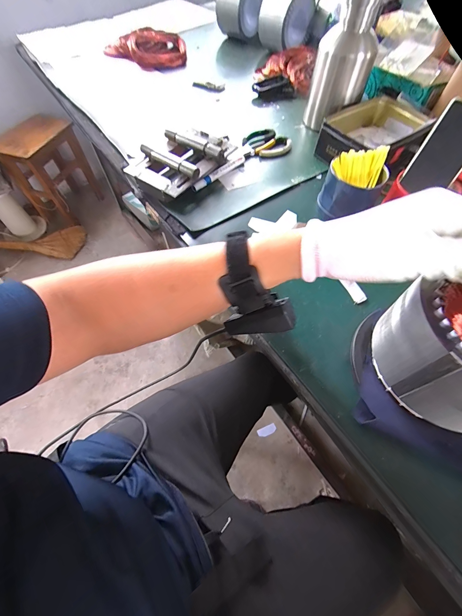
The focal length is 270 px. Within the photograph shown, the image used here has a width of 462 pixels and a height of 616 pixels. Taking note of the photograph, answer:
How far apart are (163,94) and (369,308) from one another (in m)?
1.063

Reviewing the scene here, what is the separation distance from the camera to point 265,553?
14.56 inches

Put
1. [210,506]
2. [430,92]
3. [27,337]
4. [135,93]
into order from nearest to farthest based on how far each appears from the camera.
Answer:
[27,337] < [210,506] < [430,92] < [135,93]

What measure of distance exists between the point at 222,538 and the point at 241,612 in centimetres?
7.2

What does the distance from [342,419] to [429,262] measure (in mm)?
216

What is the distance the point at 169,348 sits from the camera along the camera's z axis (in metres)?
1.200

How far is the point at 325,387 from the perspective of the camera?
34.7cm

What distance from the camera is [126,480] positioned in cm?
37.3

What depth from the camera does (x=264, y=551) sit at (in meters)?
0.370

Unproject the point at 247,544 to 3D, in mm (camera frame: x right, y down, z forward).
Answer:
(22, 317, 364)

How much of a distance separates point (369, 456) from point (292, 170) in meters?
0.674

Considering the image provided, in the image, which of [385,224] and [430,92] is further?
[430,92]

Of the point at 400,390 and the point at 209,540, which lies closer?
the point at 400,390

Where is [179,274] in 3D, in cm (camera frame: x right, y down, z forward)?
(-4.7, -3.0, 24.9)

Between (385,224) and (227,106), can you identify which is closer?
(385,224)

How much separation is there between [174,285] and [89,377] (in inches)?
42.71

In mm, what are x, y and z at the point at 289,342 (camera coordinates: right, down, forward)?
(82, 49, 381)

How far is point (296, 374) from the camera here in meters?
0.361

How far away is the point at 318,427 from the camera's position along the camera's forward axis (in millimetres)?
1030

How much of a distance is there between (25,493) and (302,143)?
83.7 cm

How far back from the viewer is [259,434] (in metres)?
1.009

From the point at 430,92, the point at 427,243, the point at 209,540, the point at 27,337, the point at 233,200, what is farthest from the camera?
the point at 430,92

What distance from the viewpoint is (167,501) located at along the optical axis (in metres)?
0.343
